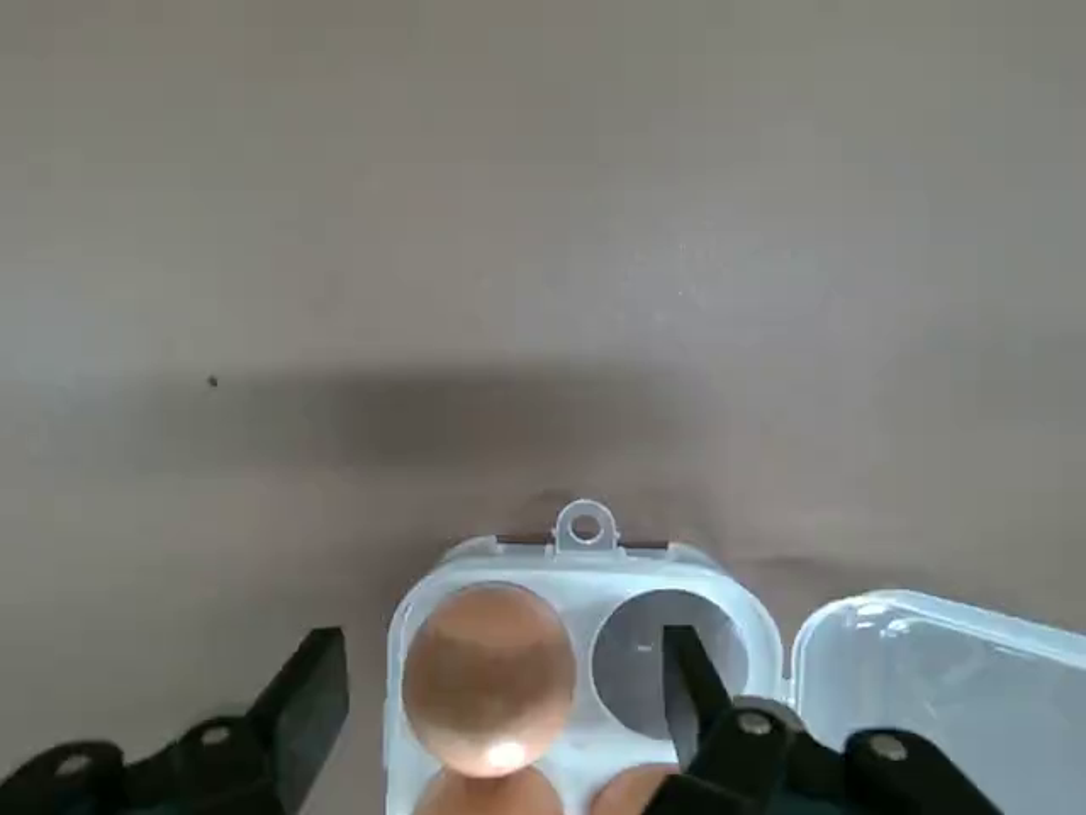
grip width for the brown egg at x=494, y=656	4.2 cm
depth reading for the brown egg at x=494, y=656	15.6 cm
